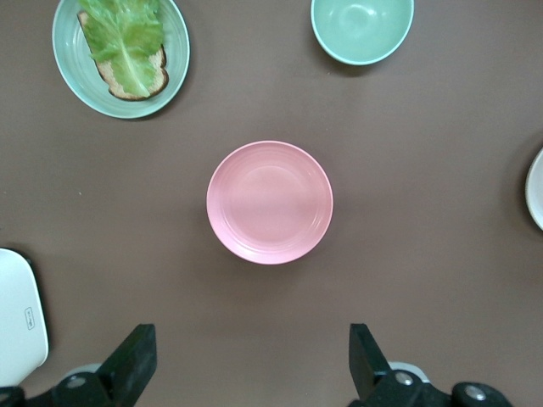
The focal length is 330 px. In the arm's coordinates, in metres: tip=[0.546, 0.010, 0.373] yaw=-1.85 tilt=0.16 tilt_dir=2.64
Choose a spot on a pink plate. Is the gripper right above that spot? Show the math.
Pink plate: at (270, 202)
Going straight down, the gripper lands at: (275, 189)
Gap right in the image ≈ -0.009 m
Gap up in the image ≈ -0.019 m
Image right, in the arm's axes = (cos(yaw), sin(yaw)) = (cos(-1.85), sin(-1.85)) = (-0.276, -0.961)
Image up, in the arm's axes = (-sin(yaw), cos(yaw)) = (0.961, -0.276)
Move = gap right * image right + gap up * image up = -0.009 * (-0.276, -0.961) + (-0.019) * (0.961, -0.276) = (-0.016, 0.014) m
Target = tip + move = (0.546, 0.010) + (-0.016, 0.014) = (0.530, 0.024) m
Length of the move = sqrt((-0.016)^2 + 0.014^2) = 0.021 m
Lined up (within 0.02 m)? 0.021 >= 0.02, so no
